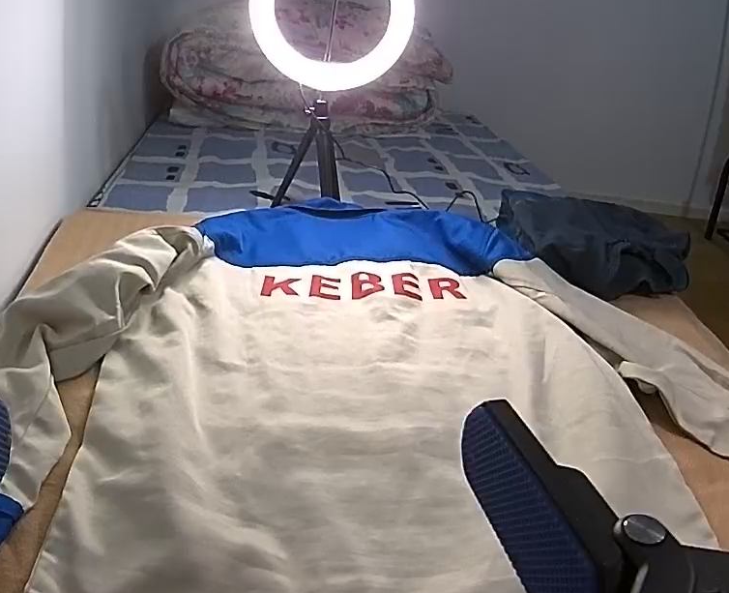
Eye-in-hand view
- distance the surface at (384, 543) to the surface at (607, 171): 224.7 cm.
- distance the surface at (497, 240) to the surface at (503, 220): 13.1 cm.
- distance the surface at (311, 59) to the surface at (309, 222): 26.1 cm.
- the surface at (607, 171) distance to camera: 231.5 cm.
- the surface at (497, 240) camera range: 85.9 cm.
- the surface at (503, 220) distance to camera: 97.6 cm.
